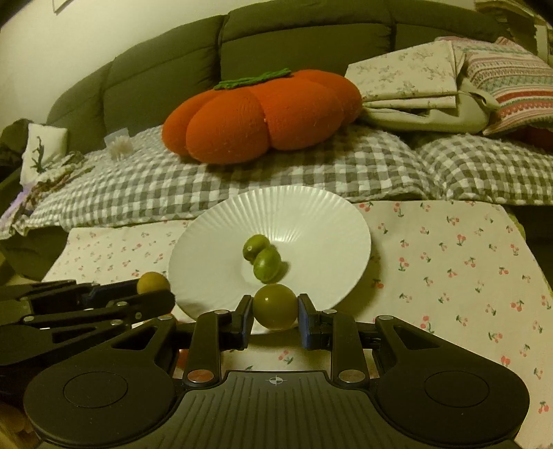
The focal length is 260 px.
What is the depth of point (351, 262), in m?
0.227
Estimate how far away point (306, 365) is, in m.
0.192
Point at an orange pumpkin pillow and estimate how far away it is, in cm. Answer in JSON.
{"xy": [231, 123], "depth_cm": 32.1}
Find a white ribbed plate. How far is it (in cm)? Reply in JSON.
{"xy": [317, 232], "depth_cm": 28.9}
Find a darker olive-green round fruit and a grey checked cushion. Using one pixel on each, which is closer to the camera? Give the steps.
Darker olive-green round fruit: at (275, 303), depth ≈ 13.0 cm
Grey checked cushion: at (469, 167), depth ≈ 29.7 cm
Depths: 13.0 < 29.7
Closer to the camera: darker olive-green round fruit
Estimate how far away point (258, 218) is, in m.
0.326
